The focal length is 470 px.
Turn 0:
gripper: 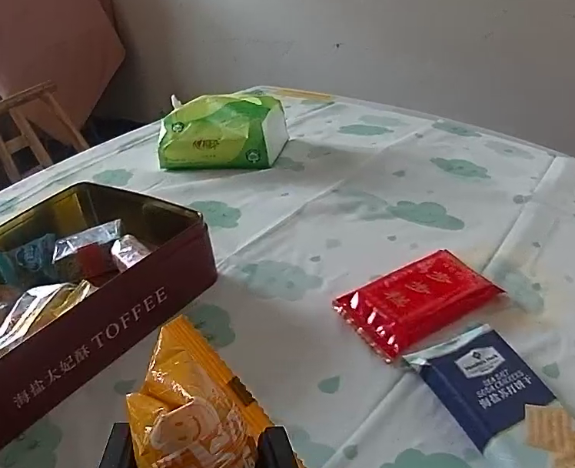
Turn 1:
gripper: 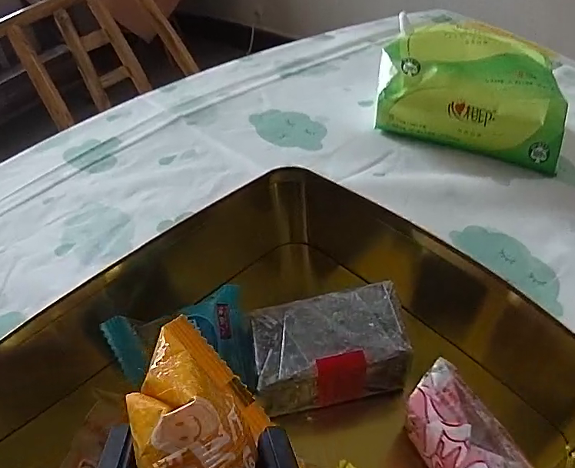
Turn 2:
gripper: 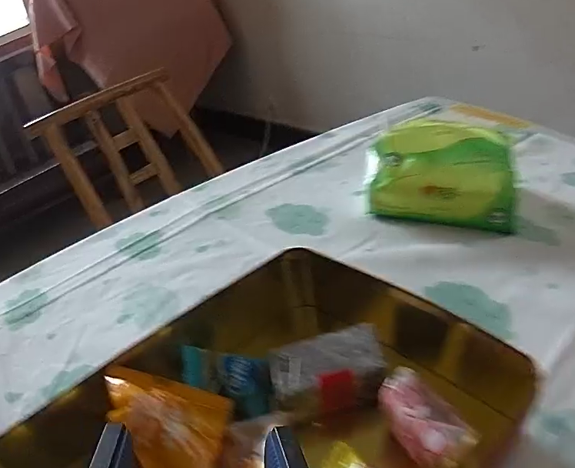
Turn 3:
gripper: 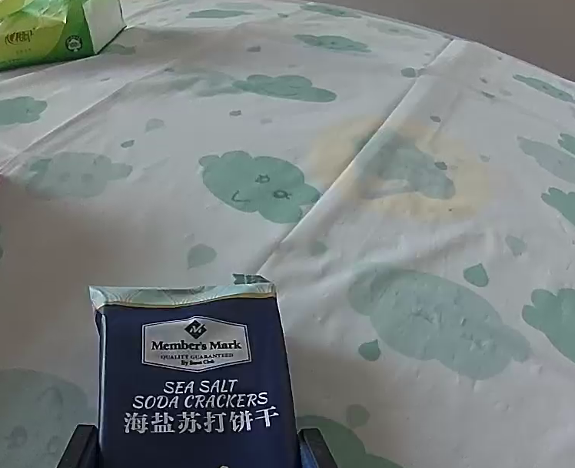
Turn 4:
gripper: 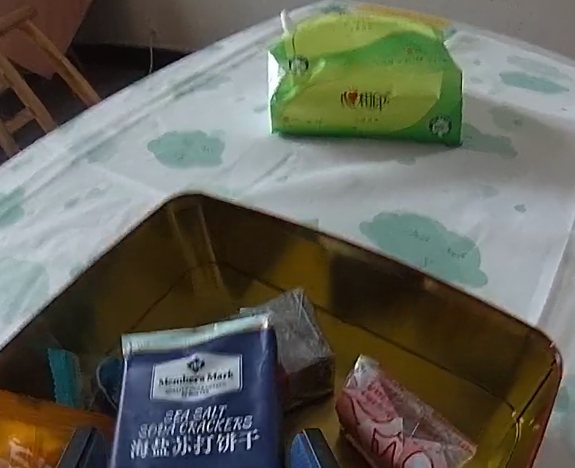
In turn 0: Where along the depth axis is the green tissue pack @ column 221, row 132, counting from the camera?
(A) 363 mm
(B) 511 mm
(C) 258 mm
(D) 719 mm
B

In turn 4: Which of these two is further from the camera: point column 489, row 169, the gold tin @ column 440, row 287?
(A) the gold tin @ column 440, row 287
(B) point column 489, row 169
B

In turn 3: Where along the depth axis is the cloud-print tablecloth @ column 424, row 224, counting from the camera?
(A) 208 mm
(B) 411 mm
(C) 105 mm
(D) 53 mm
A

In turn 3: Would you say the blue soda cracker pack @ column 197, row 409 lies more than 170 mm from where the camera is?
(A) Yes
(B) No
B

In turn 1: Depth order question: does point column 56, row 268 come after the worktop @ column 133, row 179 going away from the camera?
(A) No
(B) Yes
A

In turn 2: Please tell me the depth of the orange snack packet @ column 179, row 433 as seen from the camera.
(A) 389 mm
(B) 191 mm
B

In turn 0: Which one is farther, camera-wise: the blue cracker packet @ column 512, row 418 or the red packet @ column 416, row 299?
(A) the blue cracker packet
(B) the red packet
B

